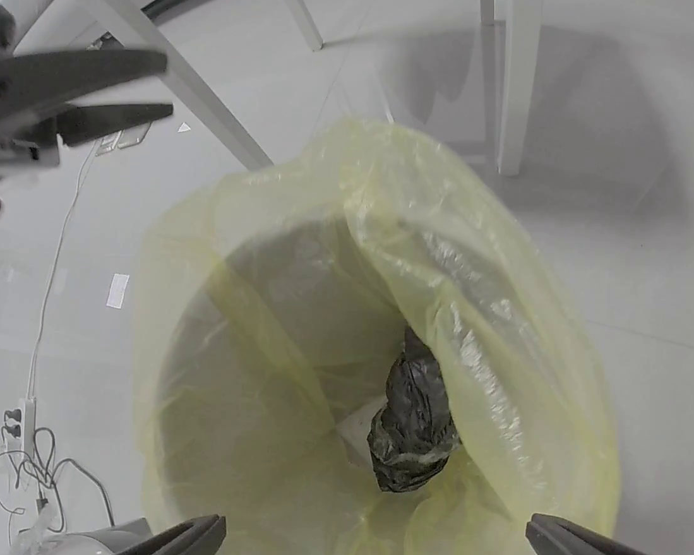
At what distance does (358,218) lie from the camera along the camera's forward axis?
0.148 meters

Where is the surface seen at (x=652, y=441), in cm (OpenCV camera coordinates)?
(33.1, 15.6, 23.4)

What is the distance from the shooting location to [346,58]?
603mm

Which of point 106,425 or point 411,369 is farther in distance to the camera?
point 106,425

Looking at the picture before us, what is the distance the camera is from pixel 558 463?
9.0cm

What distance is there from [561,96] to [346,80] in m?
0.356

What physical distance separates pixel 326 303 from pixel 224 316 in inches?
2.45

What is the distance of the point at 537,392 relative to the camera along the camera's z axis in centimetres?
10.0

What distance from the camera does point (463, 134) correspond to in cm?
44.8

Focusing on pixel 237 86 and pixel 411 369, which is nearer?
pixel 411 369

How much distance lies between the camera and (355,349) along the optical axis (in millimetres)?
247

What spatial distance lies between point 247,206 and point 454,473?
24.9 centimetres

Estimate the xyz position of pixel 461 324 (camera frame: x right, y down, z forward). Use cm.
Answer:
(4.3, 1.7, 11.8)

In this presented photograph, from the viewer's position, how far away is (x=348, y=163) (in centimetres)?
16.5

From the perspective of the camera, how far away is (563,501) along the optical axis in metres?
0.084

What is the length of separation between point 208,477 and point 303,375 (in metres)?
0.101

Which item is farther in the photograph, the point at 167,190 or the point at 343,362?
the point at 167,190

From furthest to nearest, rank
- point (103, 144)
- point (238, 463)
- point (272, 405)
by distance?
1. point (103, 144)
2. point (272, 405)
3. point (238, 463)

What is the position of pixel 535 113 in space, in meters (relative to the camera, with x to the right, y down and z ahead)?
(0.263, -0.252, 0.426)

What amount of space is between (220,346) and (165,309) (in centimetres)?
4.0

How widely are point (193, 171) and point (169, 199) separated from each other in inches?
2.89

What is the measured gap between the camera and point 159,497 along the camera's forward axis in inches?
5.57

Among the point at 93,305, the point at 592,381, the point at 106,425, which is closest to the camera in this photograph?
the point at 592,381
